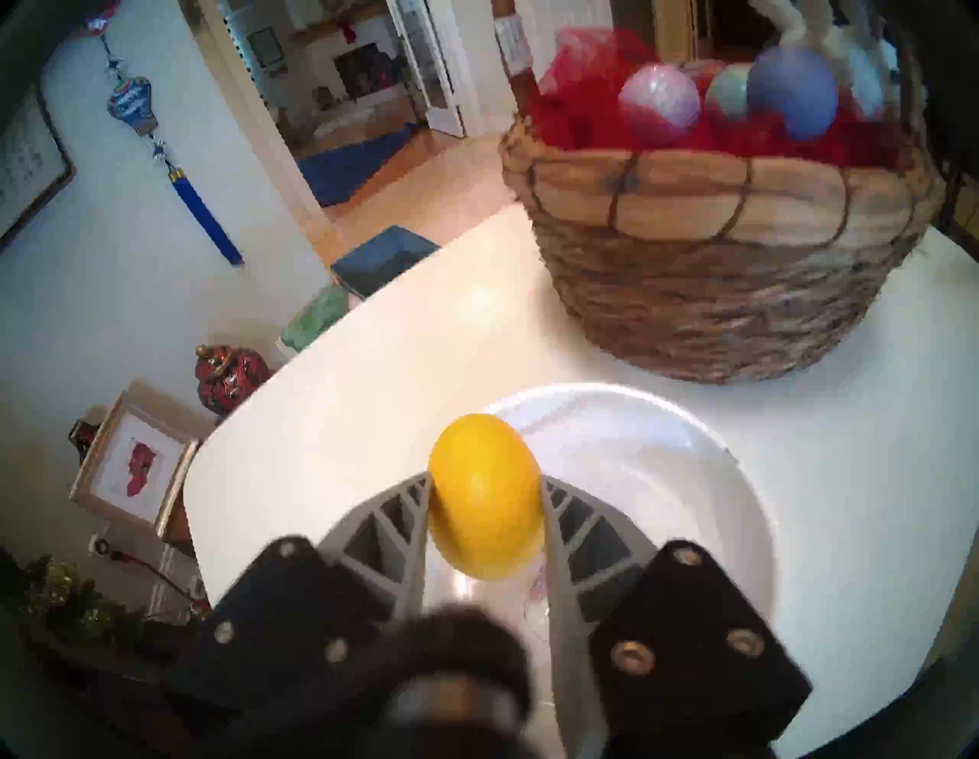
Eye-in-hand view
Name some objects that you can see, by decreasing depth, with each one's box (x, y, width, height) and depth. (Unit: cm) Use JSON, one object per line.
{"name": "framed picture", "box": [247, 26, 37, 43], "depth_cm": 351.3}
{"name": "blue rug", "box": [297, 124, 121, 82], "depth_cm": 326.3}
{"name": "blue rug", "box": [331, 226, 108, 72], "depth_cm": 149.9}
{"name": "red tulle fabric", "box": [529, 28, 369, 140], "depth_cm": 19.8}
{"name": "white plate", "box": [423, 383, 353, 373], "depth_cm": 16.0}
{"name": "pink speckled egg", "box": [619, 64, 82, 84], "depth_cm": 14.6}
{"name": "brown wicker basket", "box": [501, 116, 443, 267], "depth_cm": 13.7}
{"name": "blue egg", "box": [747, 47, 91, 93], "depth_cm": 10.7}

